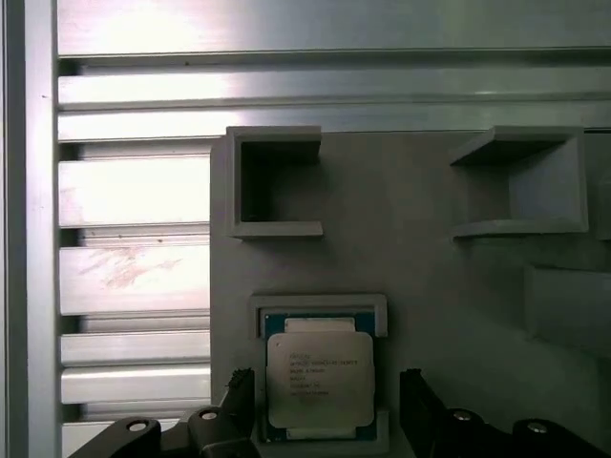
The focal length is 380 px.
Which one is deeper in the image, pixel 208,193 or pixel 344,391? -> Of pixel 344,391 and pixel 208,193, the more remote from the camera is pixel 208,193.
distance camera pixel 117,408
Round it. -> Measured from the camera, pixel 117,408 is 17 centimeters away.
depth of pixel 211,203
Round it. -> Pixel 211,203 is at a depth of 17 centimeters.
